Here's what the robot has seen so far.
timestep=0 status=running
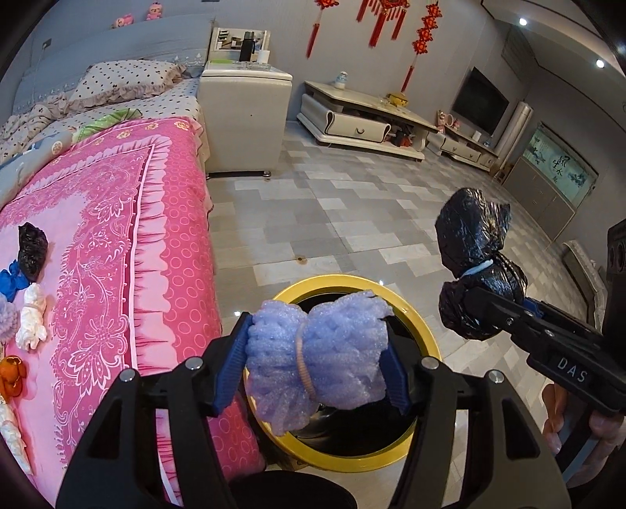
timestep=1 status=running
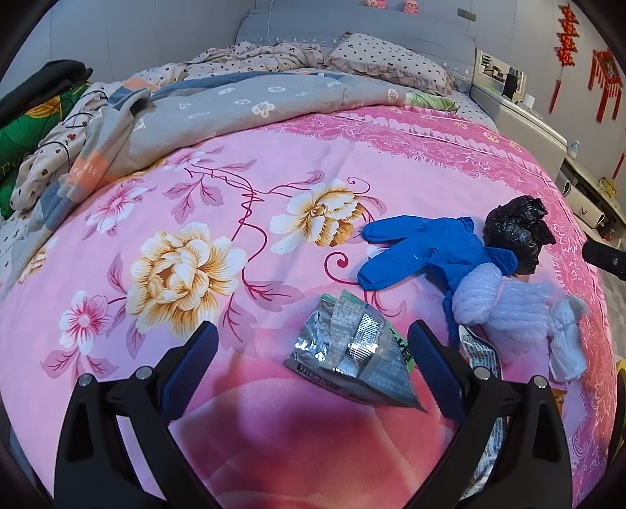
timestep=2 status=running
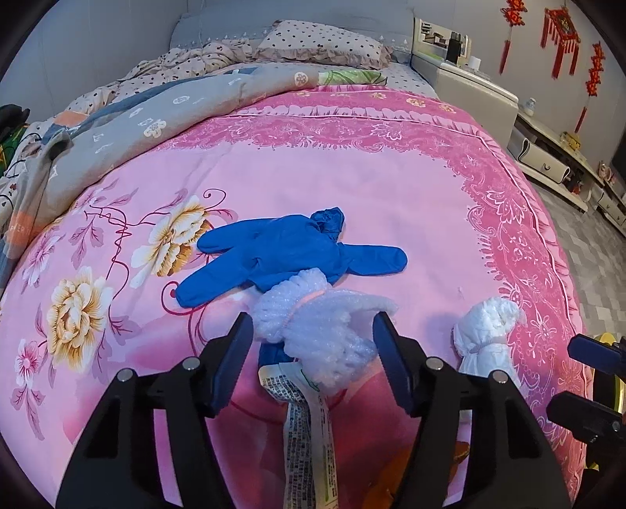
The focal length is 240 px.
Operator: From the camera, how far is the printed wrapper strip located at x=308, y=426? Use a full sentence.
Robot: In camera coordinates, the printed wrapper strip located at x=308, y=426 has a depth of 9.9 centimeters.
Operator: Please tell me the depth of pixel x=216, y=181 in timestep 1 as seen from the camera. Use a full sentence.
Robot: Pixel x=216, y=181 in timestep 1 appears at a camera distance of 26.1 centimeters.
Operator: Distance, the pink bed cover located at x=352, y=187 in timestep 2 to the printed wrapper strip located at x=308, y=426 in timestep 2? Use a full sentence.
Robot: A straight line from the pink bed cover located at x=352, y=187 in timestep 2 to the printed wrapper strip located at x=308, y=426 in timestep 2 would be 22.0 centimeters long.
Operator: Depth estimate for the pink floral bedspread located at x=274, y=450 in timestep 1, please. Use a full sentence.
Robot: The camera is separated from the pink floral bedspread located at x=274, y=450 in timestep 1 by 9.6 centimeters.
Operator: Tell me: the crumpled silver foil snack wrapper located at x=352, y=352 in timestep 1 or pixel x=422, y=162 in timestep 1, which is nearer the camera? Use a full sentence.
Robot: For the crumpled silver foil snack wrapper located at x=352, y=352 in timestep 1 versus pixel x=422, y=162 in timestep 1, closer to the camera is the crumpled silver foil snack wrapper located at x=352, y=352 in timestep 1.
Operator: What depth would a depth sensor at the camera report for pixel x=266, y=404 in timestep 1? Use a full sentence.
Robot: Measured from the camera, pixel x=266, y=404 in timestep 1 is 11.5 centimeters away.
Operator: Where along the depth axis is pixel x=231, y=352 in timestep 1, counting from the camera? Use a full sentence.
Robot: From the lens, pixel x=231, y=352 in timestep 1 is about 13.7 centimeters away.
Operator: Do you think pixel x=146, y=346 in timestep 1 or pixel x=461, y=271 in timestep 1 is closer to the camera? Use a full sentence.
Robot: Measured from the camera, the closer of pixel x=146, y=346 in timestep 1 and pixel x=461, y=271 in timestep 1 is pixel x=146, y=346 in timestep 1.
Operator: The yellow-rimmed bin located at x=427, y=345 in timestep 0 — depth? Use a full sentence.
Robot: The camera's distance to the yellow-rimmed bin located at x=427, y=345 in timestep 0 comes out to 31.5 centimeters.
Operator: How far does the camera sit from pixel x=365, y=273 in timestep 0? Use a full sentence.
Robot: Relative to the camera, pixel x=365, y=273 in timestep 0 sits at a depth of 102.9 centimeters.
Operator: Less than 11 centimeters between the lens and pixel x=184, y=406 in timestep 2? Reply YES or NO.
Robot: YES
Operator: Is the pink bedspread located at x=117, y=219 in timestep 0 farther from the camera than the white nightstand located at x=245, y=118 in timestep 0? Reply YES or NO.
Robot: NO
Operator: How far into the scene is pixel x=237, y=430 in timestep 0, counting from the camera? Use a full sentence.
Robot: The range from the camera to pixel x=237, y=430 in timestep 0 is 18.1 centimeters.
